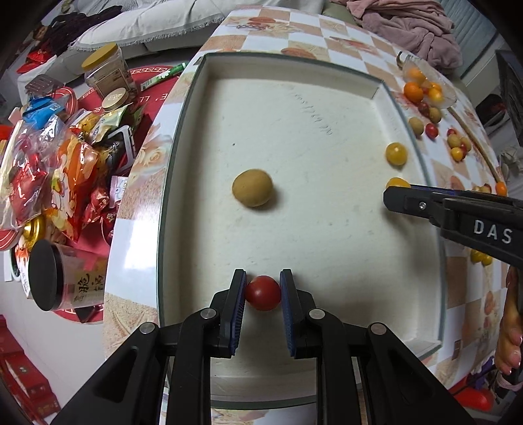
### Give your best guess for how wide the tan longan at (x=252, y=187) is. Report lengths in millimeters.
About 26 millimeters across.

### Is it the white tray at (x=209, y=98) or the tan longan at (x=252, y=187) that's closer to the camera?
I'd say the tan longan.

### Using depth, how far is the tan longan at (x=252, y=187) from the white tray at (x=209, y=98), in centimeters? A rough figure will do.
Estimated: 12 centimeters.

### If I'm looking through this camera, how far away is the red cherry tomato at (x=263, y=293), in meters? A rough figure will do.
Looks like 0.11 meters.

